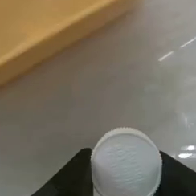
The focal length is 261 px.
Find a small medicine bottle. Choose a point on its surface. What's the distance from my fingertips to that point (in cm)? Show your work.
Where the fingertips would meet: at (123, 161), depth ≈ 11.0 cm
Small medicine bottle: at (126, 166), depth ≈ 9.0 cm
Forward = object depth − fingertip depth = 9.0 − 11.0 = -2.0 cm
Right of the fingertips ≈ -0.1 cm
Down from the fingertips ≈ -0.1 cm
Distance = √(forward² + right² + down²) = √((-2.0)² + (-0.1)² + (-0.1)²) = 2.0 cm
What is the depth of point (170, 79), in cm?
15.6
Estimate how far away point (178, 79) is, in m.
0.156
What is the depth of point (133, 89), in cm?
15.7
